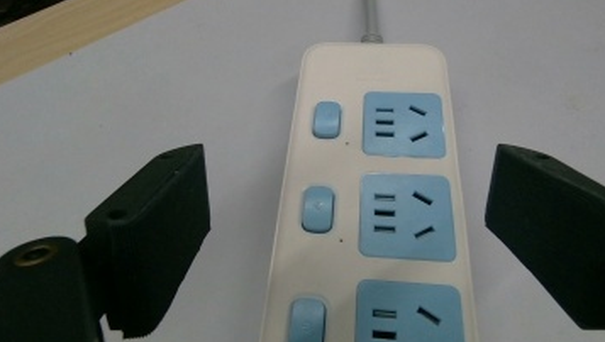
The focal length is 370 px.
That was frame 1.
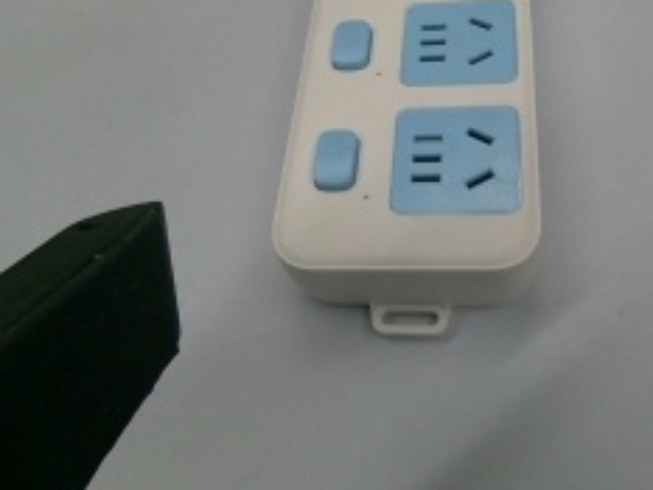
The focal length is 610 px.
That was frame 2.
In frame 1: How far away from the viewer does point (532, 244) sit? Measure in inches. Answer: 3.3
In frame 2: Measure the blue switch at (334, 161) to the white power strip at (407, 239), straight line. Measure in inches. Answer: 1.2
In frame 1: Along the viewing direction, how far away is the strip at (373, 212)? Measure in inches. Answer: 5.5
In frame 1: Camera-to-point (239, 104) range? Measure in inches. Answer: 8.3
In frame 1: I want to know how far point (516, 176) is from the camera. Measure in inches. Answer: 3.4
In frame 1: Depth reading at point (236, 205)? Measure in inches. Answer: 7.1
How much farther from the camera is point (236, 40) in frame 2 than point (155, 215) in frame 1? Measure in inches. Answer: 6.5
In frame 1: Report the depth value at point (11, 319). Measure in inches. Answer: 2.2
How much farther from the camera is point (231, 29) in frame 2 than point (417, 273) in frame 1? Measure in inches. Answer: 4.7
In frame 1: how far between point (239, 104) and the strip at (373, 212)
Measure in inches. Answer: 4.3
